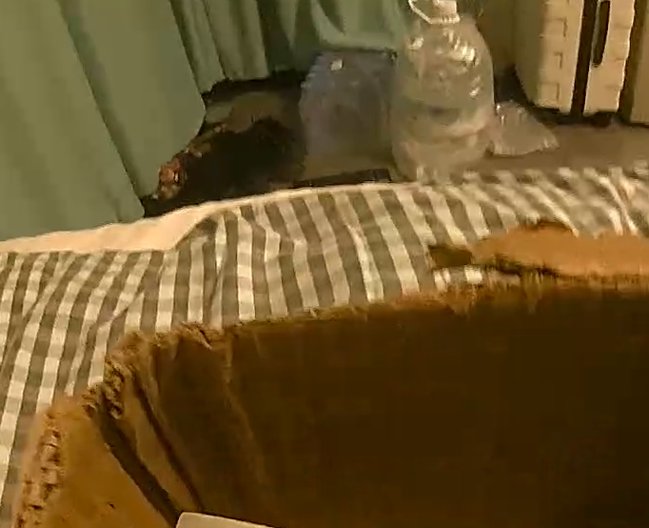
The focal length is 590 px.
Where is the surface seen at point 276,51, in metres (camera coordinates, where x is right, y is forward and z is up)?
(-0.179, 1.980, 0.756)

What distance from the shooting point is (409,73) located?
142.4 cm

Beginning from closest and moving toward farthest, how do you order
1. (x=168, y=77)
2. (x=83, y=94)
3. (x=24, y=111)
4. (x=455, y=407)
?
(x=455, y=407)
(x=24, y=111)
(x=83, y=94)
(x=168, y=77)

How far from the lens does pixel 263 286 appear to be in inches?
13.48

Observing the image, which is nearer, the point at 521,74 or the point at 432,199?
the point at 432,199

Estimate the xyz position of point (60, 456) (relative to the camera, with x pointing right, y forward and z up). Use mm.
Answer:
(-54, 105, -36)

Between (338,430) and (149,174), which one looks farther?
(149,174)

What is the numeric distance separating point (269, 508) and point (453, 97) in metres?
1.376

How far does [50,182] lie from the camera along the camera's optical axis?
1068mm

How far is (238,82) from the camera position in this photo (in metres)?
2.054

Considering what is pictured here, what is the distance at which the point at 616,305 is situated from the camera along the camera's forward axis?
0.126 meters

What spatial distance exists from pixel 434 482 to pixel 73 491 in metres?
0.117

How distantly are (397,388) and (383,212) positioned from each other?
0.806ft

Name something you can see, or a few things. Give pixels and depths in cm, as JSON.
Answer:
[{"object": "brown cardboard box", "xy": [402, 409], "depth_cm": 14.7}]

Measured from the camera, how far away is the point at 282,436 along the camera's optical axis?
15.0 cm

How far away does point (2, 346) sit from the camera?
0.342 m

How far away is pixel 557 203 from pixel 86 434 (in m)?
0.329

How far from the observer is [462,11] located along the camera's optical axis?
5.845 ft
